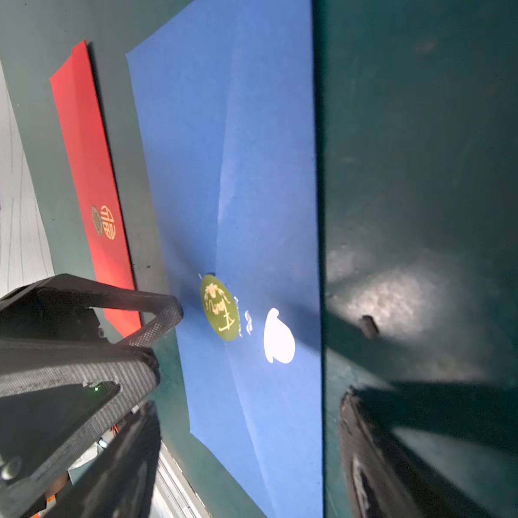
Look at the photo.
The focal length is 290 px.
- What's the along-axis gap between the gripper tips and the gold seal sticker @ [220, 308]? Tell me briefly.
- Still 50 millimetres.
- How far to go forward till I'm level with the red envelope? Tell me briefly.
- 182 millimetres forward.
- In this wrist-cam shot, is the gold seal sticker @ [220, 308] on the left or the right side of the fingers? Tell me briefly.
- Should be left.
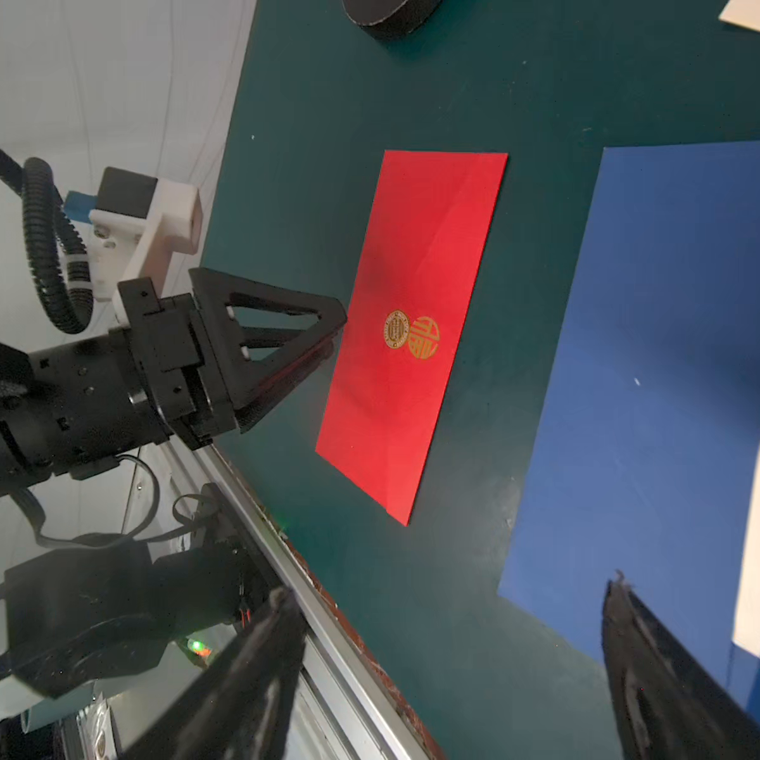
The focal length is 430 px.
- What's the along-axis gap between the gripper tips and the gold sticker @ [395, 323]? Tell me briefly.
- Still 207 millimetres.
- How far to go forward till I'm level with the red card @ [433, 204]? Tell me briefly.
- 224 millimetres forward.
- In this wrist-cam shot, is the gold sticker @ [395, 323] on the left or the right side of the fingers? Tell me briefly.
- Should be left.
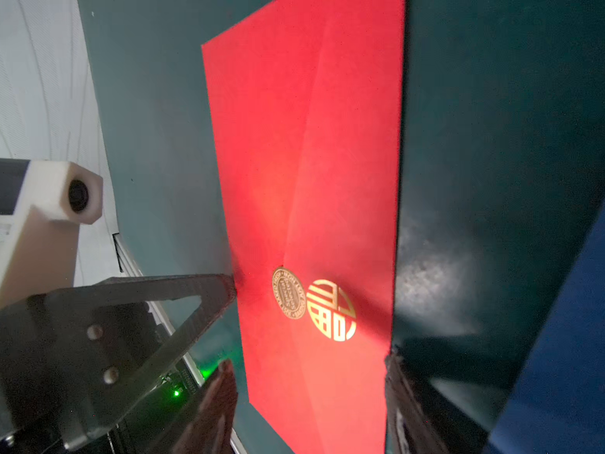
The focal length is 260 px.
- What's the along-axis gap between the gripper tips and the gold seal @ [288, 291]? Tell me briefly.
- Still 39 millimetres.
- How far to go forward till I'm level with the red envelope? Tell me briefly.
- 42 millimetres forward.
- In this wrist-cam shot, is the gold emblem @ [330, 315] on the left or the right side of the fingers? Tell me briefly.
- Should be right.
